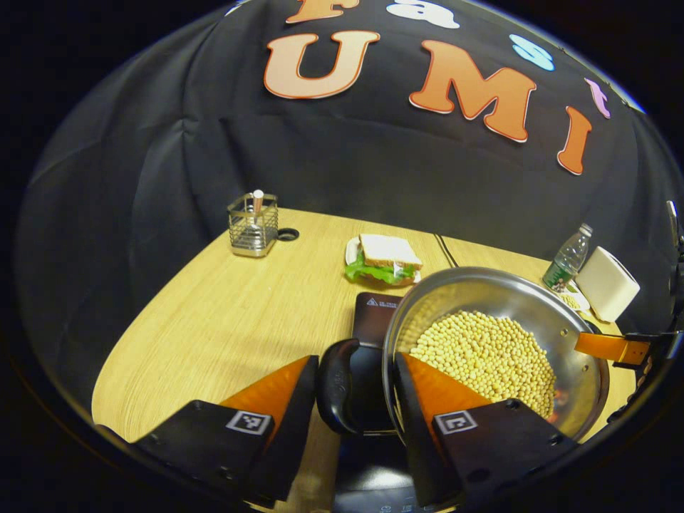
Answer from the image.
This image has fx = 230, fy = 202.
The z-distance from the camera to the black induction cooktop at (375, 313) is 10.7 in.
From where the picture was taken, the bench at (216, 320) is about 10.7 in away.
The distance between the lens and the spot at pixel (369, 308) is 10.9 in.
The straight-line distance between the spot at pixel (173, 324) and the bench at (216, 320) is 2.8 in.
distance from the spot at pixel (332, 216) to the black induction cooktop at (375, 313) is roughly 17.9 in
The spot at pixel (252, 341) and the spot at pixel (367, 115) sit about 23.7 in from each other.
